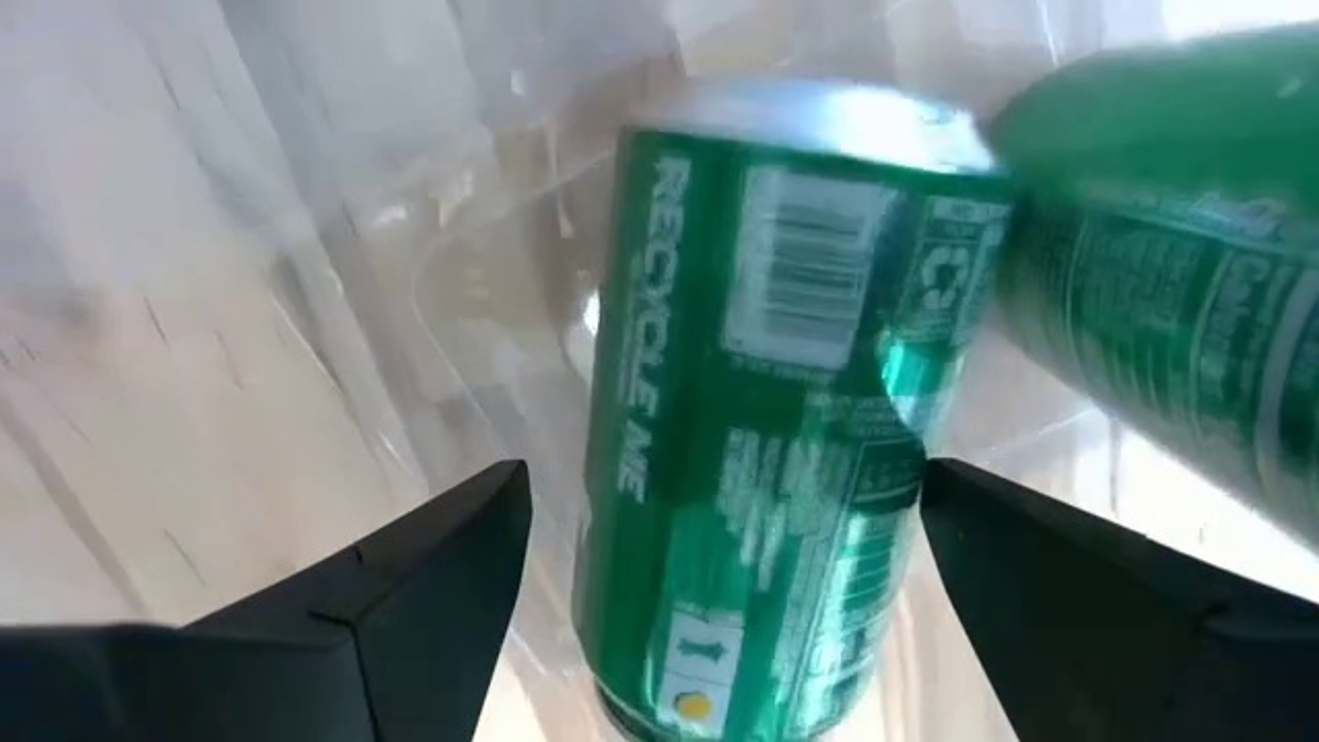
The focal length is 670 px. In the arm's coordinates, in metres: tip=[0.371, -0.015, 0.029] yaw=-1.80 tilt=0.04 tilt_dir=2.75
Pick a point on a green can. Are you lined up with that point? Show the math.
Green can: pixel (773, 392)
Spot straight below the gripper: (735, 487)
Error right in the image ≈ 0.002 m
Error up in the image ≈ 0.025 m
Image right, in the arm's axes = (cos(yaw), sin(yaw)) = (cos(-1.80), sin(-1.80)) = (-0.227, -0.974)
Image up, in the arm's axes = (-sin(yaw), cos(yaw)) = (0.974, -0.227)
Move = error right × image right + error up × image up = 0.002 × (-0.227, -0.974) + 0.025 × (0.974, -0.227) = (0.024, -0.008) m
Target = tip + move = (0.371, -0.015) + (0.024, -0.008) = (0.395, -0.023) m
Length of the move = √(0.024² + (-0.008)²) = 0.025 m
Lined up (within 0.02 m)? 0.025 ≥ 0.02, so no
